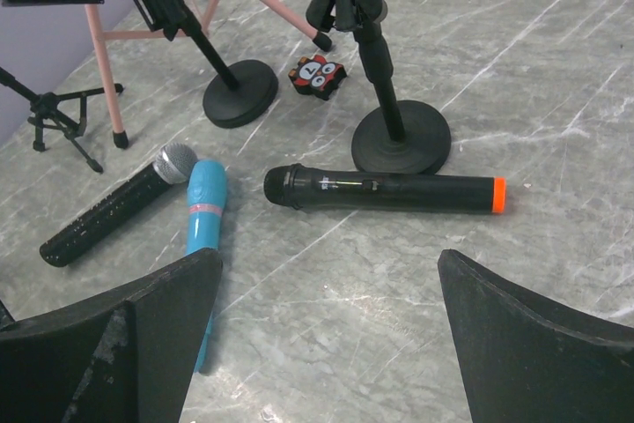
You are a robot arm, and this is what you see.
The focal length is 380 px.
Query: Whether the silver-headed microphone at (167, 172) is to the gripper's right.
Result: No
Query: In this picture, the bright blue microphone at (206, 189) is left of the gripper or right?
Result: Left
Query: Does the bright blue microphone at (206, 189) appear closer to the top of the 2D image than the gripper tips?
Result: Yes
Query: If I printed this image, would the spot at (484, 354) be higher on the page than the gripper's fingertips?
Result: No
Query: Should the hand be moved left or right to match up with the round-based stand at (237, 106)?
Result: Left
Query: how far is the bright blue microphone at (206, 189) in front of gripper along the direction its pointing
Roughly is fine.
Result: Roughly 9 in
